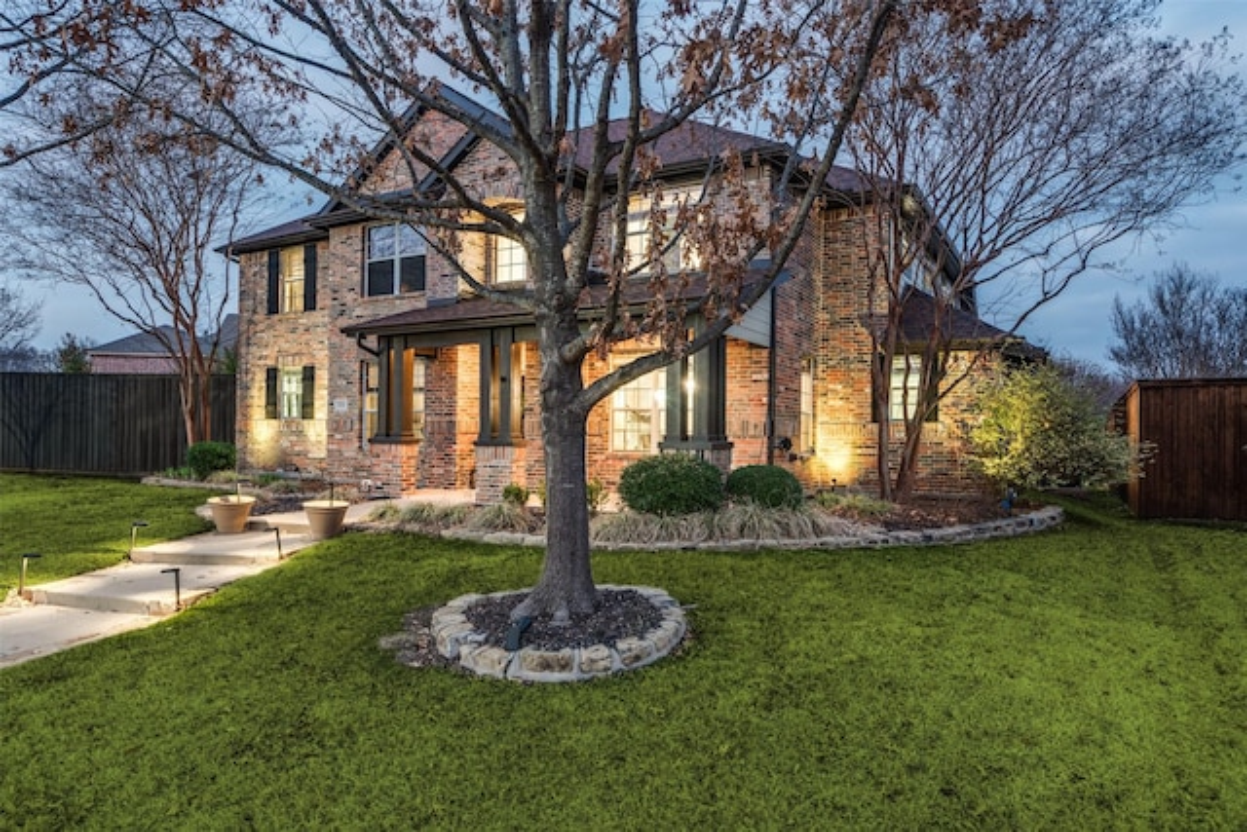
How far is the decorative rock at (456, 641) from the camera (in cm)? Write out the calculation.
Endpoints: (434, 638), (477, 638)
True span ≈ 28.6 cm
Span in the image = 477 − 434 = 43 px
Focal length ≈ 660 px
Distance = focal length × true span ÷ span in the image = 660 × 28.6 ÷ 43 = 439.0 cm
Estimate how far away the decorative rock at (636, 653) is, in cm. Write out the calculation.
Endpoints: (616, 652), (656, 652)
True span ≈ 24.6 cm
Span in the image = 656 − 616 = 40 px
Distance = focal length × true span ÷ span in the image = 660 × 24.6 ÷ 40 = 405.9 cm
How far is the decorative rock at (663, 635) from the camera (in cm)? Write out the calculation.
Endpoints: (652, 649), (684, 621)
True span ≈ 27.9 cm
Span in the image = √((684 − 652)² + (649 − 621)²) = 43 px
Distance = focal length × true span ÷ span in the image = 660 × 27.9 ÷ 43 = 428.2 cm
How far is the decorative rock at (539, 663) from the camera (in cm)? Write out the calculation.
Endpoints: (510, 667), (575, 667)
True span ≈ 38.5 cm
Span in the image = 575 − 510 = 65 px
Distance = focal length × true span ÷ span in the image = 660 × 38.5 ÷ 65 = 390.9 cm
